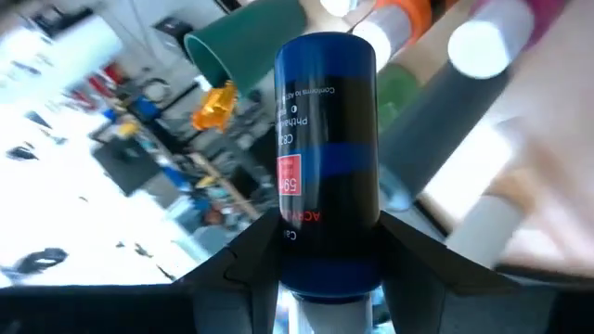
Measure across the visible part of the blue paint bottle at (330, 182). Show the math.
True size ≈ 3.1 cm
Opposite edges: (278, 184), (378, 181)
Size in pixels = sqrt((378 - 278)^2 + (184 - 181)^2) = 100 px
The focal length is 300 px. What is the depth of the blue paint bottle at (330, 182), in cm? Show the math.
Depth = focal length * true size / size in pixels = 300 * 3.1 / 100 = 9.3 cm
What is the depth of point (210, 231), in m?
3.456
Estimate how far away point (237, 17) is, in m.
0.309
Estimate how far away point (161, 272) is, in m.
3.352
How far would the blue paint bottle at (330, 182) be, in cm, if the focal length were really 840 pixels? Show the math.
Depth = focal length * true size / size in pixels = 840 * 3.1 / 100 = 26.0 cm
